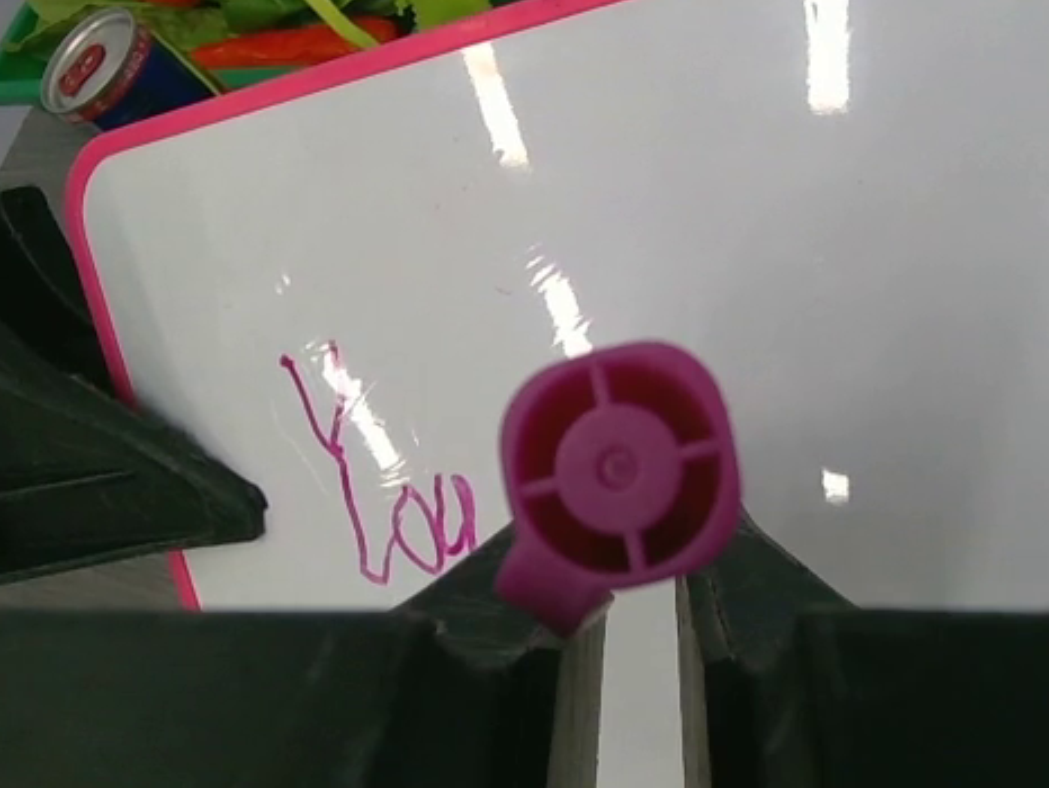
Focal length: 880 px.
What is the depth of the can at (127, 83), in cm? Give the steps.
Real size ≈ 4.3 cm
Opposite edges: (94, 125), (162, 41)
Size in the image = √((162 - 94)² + (125 - 41)²) = 108 px
Depth = focal length · real size / size in the image = 880 · 4.3 / 108 = 35.0 cm
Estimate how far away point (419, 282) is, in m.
0.209
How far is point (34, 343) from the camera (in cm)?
25.7
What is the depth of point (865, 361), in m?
0.174
